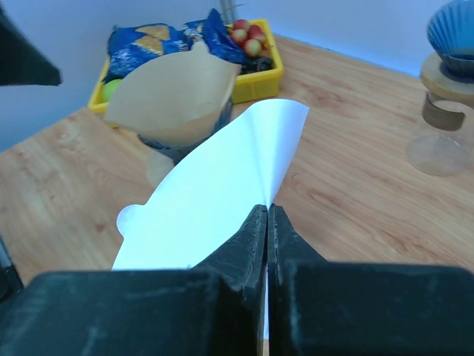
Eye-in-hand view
Q1. how wide would u say the brown paper filter at 172,96 is
Report lengths in millimetres.
A1. Close to 90 mm.

